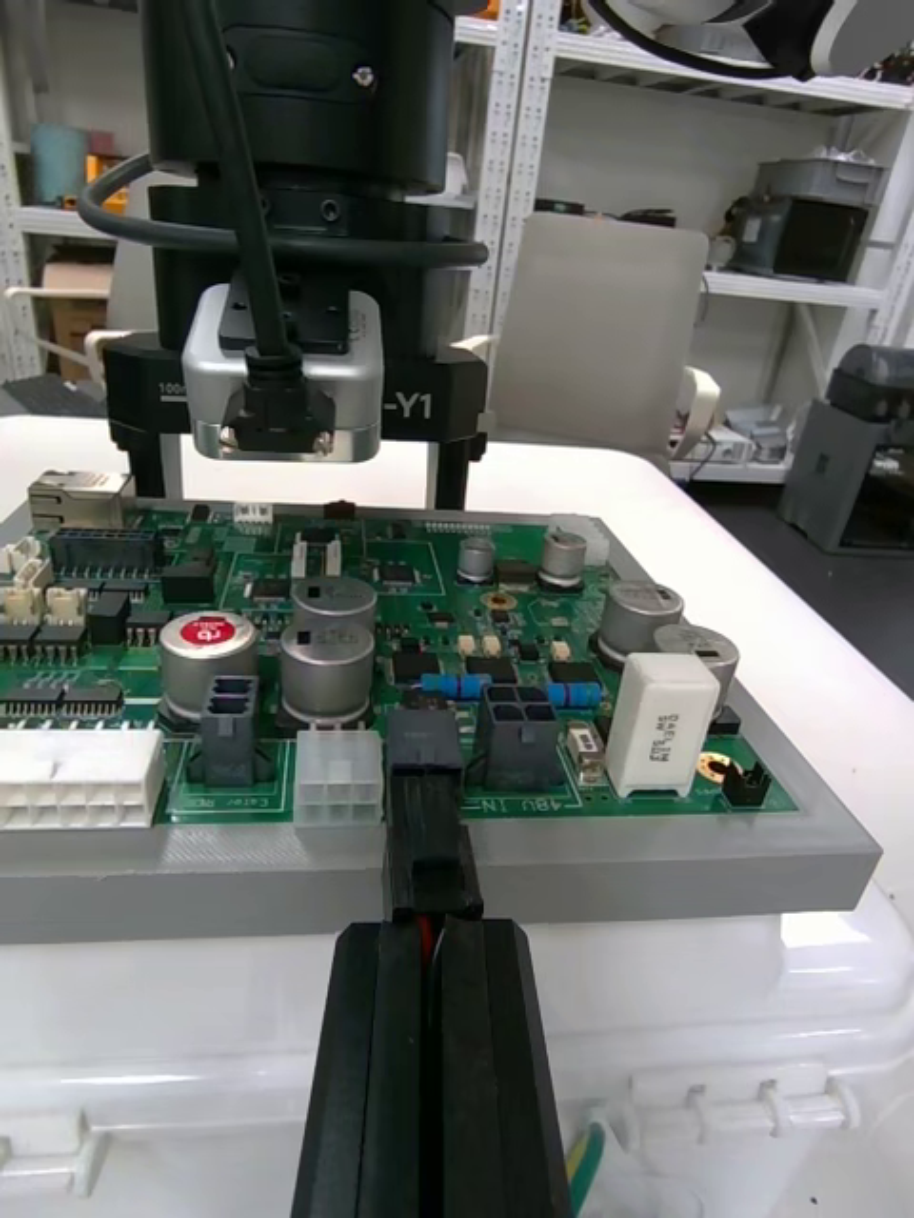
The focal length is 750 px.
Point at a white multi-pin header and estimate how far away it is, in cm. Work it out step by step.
Position in the image: (73, 779)
Edges: (82, 731), (82, 828)
Size in pixels = 828 - 731 = 97 px
Actual size ≈ 1.5 cm
Depth = focal length * actual size / size in pixels = 750 * 1.5 / 97 = 11.6 cm
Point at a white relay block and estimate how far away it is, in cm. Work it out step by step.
Position in the image: (659, 722)
Edges: (646, 790), (676, 654)
Size in pixels = sqrt((676 - 646)^2 + (790 - 654)^2) = 139 px
Actual size ≈ 2.4 cm
Depth = focal length * actual size / size in pixels = 750 * 2.4 / 139 = 12.9 cm
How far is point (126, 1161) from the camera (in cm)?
14.4
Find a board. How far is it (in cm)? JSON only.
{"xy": [516, 638], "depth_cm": 17.8}
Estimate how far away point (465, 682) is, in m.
0.152
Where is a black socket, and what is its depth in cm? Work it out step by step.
Position in the image: (421, 733)
Edges: (385, 739), (457, 739)
Size in pixels = 457 - 385 = 72 px
Actual size ≈ 1.2 cm
Depth = focal length * actual size / size in pixels = 750 * 1.2 / 72 = 12.5 cm
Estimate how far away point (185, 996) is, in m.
0.126
